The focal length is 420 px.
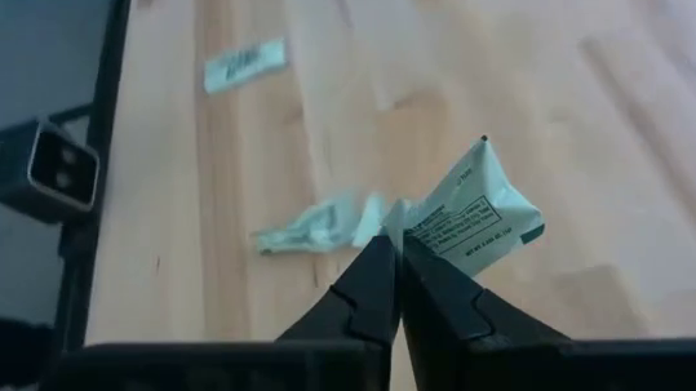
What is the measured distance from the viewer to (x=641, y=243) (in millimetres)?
191

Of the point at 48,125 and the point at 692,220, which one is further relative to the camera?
the point at 48,125

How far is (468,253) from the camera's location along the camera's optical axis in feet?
0.345

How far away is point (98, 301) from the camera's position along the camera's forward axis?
243 millimetres

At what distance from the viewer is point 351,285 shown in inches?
3.03

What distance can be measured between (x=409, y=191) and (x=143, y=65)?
9.45 inches

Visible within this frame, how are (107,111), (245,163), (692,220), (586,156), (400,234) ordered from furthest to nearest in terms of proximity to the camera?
(107,111) → (245,163) → (586,156) → (692,220) → (400,234)

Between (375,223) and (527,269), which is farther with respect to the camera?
(375,223)

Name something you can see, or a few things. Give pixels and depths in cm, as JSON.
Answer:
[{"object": "pale green printed packet", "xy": [478, 221], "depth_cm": 10.2}]

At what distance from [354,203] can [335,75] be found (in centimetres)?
9.9

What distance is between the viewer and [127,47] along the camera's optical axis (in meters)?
0.346

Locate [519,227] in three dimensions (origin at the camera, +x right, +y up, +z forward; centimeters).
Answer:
(4.2, -0.8, 10.1)

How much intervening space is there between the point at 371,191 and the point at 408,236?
132 millimetres

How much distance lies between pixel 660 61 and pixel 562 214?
11.7 cm

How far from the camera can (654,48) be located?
0.237 metres

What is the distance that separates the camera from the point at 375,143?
0.820 ft

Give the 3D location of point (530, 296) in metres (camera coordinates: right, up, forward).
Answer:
(0.085, -0.047, 0.193)

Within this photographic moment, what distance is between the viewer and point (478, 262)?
0.106 m
